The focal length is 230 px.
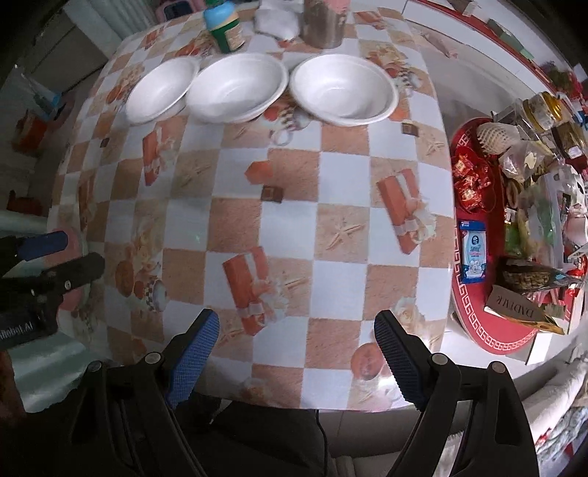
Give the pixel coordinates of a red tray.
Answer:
[493,323]

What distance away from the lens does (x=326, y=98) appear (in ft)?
0.828

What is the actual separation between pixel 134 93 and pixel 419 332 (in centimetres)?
52.9

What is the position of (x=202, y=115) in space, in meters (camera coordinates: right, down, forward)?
(-0.107, -0.155, 0.210)

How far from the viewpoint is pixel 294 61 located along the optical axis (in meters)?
0.256

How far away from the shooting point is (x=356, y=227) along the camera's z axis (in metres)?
0.247

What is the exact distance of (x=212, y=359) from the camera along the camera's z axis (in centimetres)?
24.7

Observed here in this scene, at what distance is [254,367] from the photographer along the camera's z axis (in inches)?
9.67

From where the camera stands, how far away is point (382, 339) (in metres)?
0.102

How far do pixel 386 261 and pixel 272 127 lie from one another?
21.1 cm

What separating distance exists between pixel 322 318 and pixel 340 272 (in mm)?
55

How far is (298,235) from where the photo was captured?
0.249 meters

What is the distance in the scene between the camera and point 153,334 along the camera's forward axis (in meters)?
0.249

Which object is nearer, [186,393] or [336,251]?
[186,393]

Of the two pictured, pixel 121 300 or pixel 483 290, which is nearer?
pixel 121 300

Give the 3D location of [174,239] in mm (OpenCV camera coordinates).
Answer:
(-150, -14, 252)

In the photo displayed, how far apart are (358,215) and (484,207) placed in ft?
1.359

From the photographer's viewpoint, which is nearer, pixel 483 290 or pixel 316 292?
pixel 316 292
